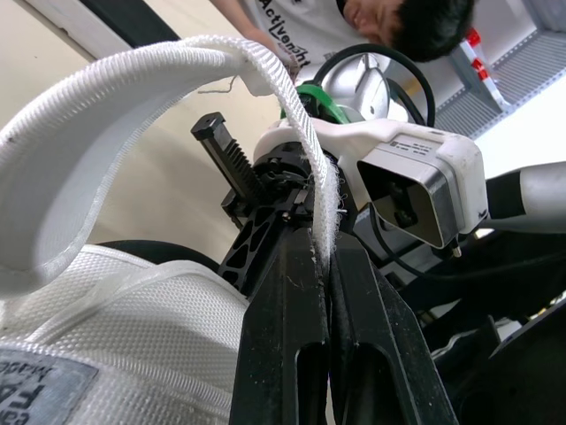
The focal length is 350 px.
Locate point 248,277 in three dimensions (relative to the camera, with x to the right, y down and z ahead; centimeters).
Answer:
(-1.4, 2.4, 13.4)

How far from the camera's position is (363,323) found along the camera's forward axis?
6.1cm

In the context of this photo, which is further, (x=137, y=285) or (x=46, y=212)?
(x=137, y=285)

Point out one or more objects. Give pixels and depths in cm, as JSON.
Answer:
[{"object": "raised white strap", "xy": [133, 97], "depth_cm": 6.8}]

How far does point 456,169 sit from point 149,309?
113 mm

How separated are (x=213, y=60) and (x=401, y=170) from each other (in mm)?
88

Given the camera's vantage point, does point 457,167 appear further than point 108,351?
Yes

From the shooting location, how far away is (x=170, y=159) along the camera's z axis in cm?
23.4

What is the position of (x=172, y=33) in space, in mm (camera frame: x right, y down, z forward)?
(-95, -151, 289)

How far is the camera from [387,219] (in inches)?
6.40

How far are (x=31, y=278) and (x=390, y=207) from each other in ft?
0.425

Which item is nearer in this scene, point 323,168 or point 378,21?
point 323,168

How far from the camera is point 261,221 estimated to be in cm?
16.2

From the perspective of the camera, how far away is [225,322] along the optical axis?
0.114 meters

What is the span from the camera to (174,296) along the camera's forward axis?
11.1 cm

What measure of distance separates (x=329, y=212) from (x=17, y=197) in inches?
2.53

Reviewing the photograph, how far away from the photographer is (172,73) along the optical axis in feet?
0.216

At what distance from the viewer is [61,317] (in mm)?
84
